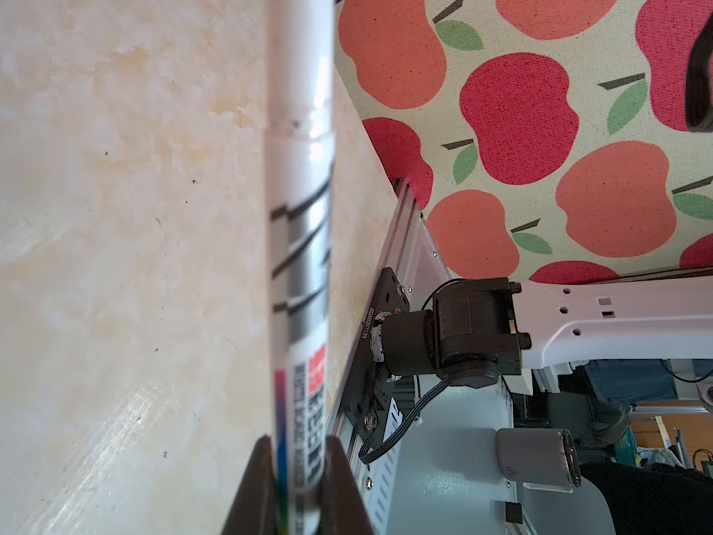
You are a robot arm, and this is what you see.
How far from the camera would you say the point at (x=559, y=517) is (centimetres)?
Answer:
142.5 cm
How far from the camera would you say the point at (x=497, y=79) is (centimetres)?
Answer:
55.9 cm
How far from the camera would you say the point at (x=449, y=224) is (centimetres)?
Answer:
71.6 cm
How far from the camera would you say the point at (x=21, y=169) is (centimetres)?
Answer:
17.1 cm
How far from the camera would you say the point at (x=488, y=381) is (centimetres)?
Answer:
39.2 cm
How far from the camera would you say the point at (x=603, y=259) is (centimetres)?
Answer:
69.6 cm
